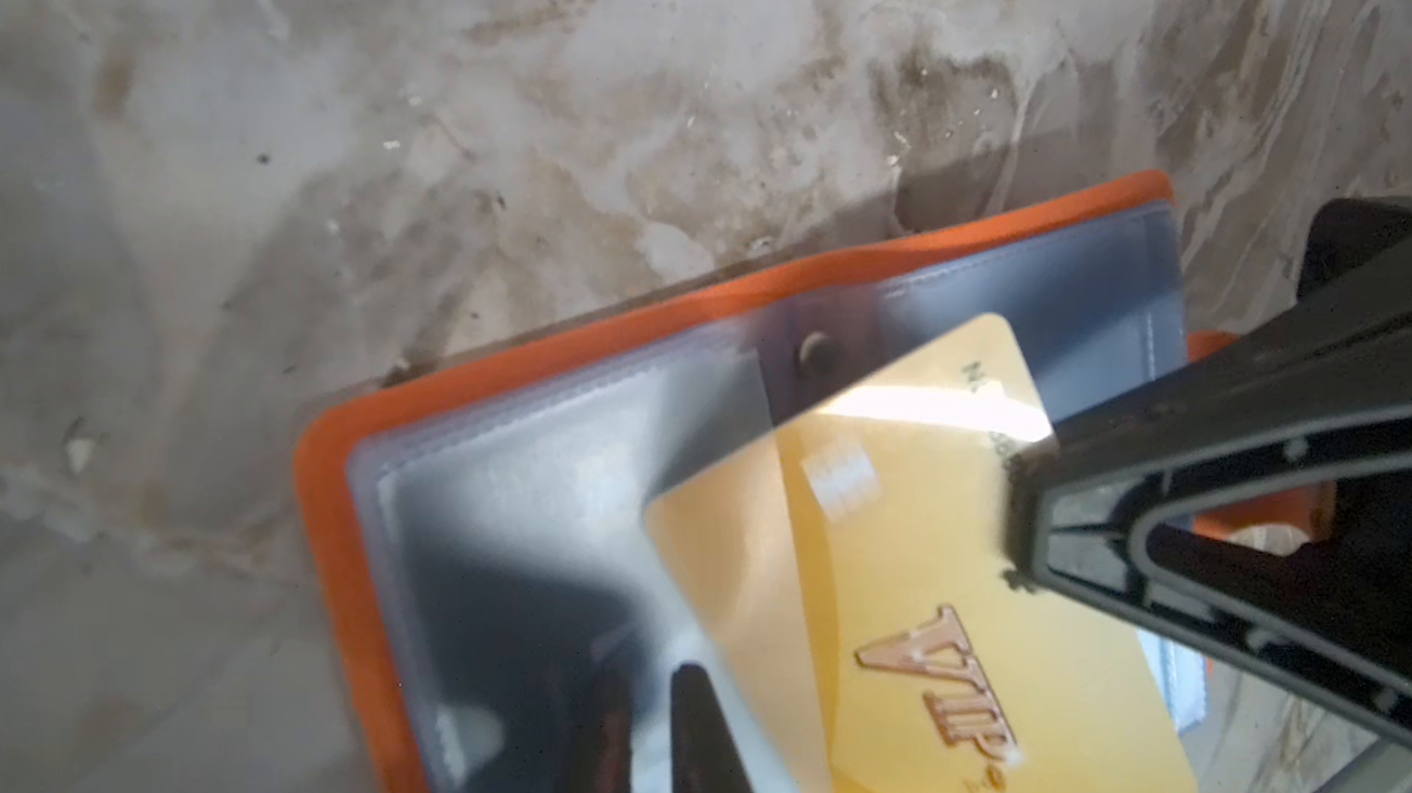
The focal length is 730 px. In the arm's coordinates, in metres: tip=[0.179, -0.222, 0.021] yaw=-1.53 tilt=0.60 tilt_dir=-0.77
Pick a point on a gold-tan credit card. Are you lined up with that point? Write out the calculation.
Gold-tan credit card: at (951, 686)
Spot straight below the gripper: (597, 663)
Error right in the image ≈ 0.047 m
Error up in the image ≈ -0.003 m
Image right, in the arm's axes = (cos(yaw), sin(yaw)) = (cos(-1.53), sin(-1.53)) = (0.041, -0.999)
Image up, in the arm's axes = (-sin(yaw), cos(yaw)) = (0.999, 0.041)
Move = error right × image right + error up × image up = 0.047 × (0.041, -0.999) + (-0.003) × (0.999, 0.041) = (-0.001, -0.047) m
Goal = tip + move = (0.179, -0.222) + (-0.001, -0.047) = (0.178, -0.269) m
Length of the move = √((-0.001)² + (-0.047)²) = 0.047 m
Lined up (within 0.02 m)? 0.047 ≥ 0.02, so no
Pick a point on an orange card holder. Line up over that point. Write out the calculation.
Orange card holder: at (344, 518)
Spot straight below the gripper: (597, 663)
Error right in the image ≈ -0.034 m
Error up in the image ≈ 0.026 m
Image right, in the arm's axes = (cos(yaw), sin(yaw)) = (cos(-1.53), sin(-1.53)) = (0.041, -0.999)
Image up, in the arm's axes = (-sin(yaw), cos(yaw)) = (0.999, 0.041)
Move = error right × image right + error up × image up = -0.034 × (0.041, -0.999) + 0.026 × (0.999, 0.041) = (0.025, 0.035) m
Goal = tip + move = (0.179, -0.222) + (0.025, 0.035) = (0.204, -0.187) m
Length of the move = √(0.025² + 0.035²) = 0.043 m
Lined up to begin with (within 0.02 m)? 0.043 ≥ 0.02, so no
